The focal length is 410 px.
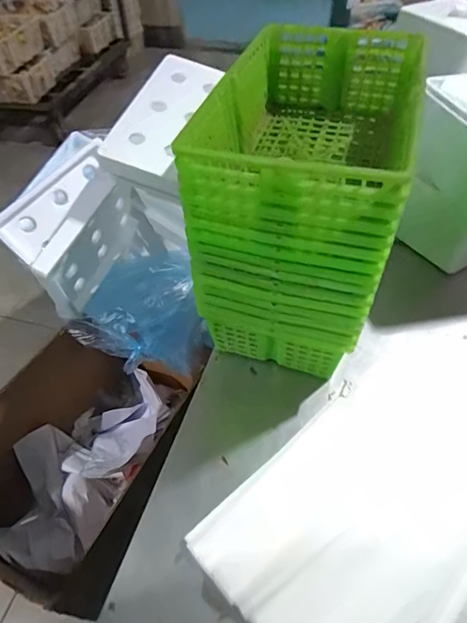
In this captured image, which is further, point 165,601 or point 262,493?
point 262,493

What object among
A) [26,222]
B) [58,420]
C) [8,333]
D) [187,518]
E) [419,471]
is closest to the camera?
[187,518]

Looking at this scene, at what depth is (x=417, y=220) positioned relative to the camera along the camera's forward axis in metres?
0.72

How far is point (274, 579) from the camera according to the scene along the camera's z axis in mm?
428

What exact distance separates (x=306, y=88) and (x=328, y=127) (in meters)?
0.08

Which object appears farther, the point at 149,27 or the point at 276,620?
the point at 149,27

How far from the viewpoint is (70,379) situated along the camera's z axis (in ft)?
3.77

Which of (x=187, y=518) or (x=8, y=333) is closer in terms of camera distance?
(x=187, y=518)

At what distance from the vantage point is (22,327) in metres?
1.52

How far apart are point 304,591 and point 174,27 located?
2861 mm

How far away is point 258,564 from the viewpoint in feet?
1.45

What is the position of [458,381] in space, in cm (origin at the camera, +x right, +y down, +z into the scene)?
(33.5, 10.5, 61.0)

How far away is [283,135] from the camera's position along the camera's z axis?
0.56 metres

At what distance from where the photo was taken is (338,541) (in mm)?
441

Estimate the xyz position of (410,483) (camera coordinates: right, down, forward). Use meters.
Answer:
(0.224, 0.218, 0.518)

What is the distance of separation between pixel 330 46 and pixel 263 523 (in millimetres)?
604

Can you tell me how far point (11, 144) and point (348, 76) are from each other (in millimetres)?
2025

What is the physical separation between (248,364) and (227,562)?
0.25m

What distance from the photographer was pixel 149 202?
26.31 inches

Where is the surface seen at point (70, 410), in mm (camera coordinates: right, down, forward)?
(-460, 278, 1152)

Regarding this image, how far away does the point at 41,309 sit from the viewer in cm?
153.1

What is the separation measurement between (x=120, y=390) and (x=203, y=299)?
0.75 metres

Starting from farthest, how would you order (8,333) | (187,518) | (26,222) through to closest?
1. (8,333)
2. (26,222)
3. (187,518)
